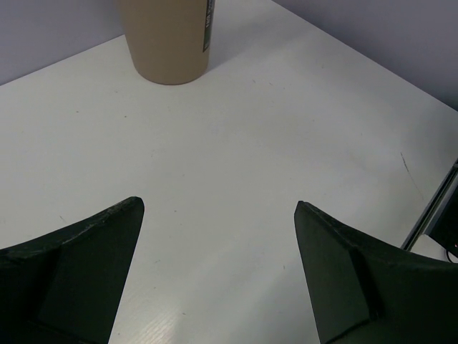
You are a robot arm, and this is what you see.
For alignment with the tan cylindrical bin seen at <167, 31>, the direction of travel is left.
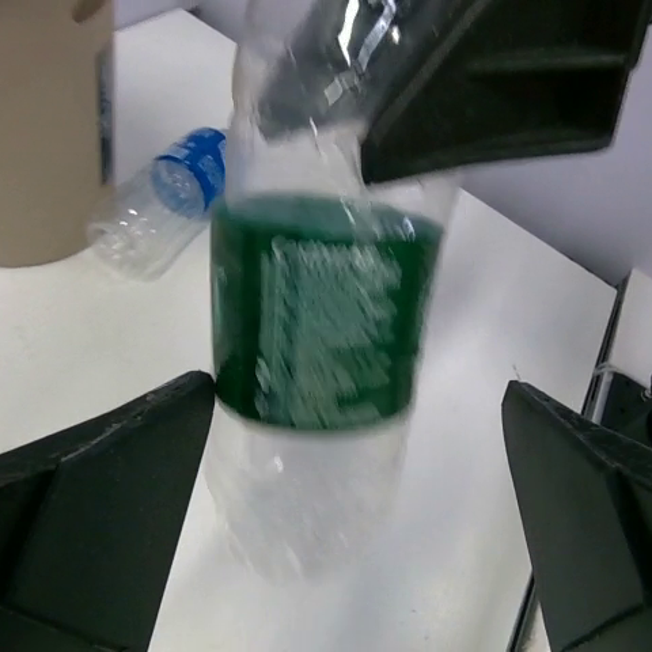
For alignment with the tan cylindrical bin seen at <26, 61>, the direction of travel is left.
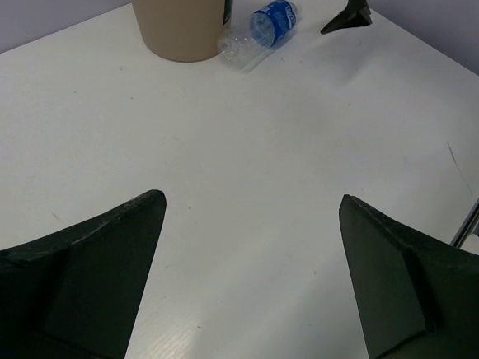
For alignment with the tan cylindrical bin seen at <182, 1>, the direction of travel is left.
